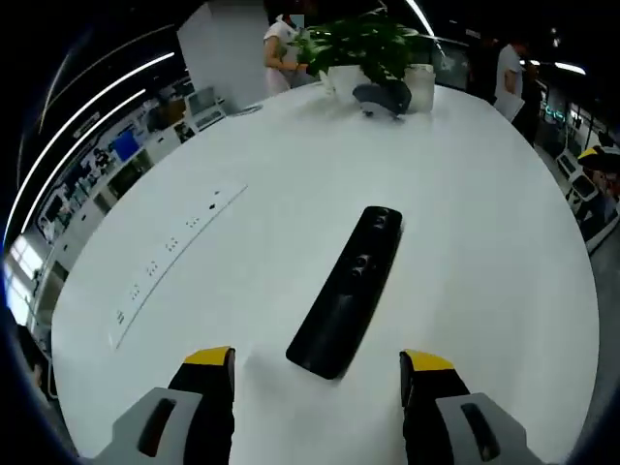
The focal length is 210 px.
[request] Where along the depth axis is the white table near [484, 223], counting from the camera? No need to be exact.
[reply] 18 cm
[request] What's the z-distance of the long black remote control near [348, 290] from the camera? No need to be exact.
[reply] 14 cm
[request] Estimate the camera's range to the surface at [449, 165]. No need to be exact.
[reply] 26 cm
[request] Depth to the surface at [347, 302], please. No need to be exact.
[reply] 14 cm
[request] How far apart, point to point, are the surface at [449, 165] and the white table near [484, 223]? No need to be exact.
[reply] 13 cm
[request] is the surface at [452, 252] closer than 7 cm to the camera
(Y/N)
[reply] N
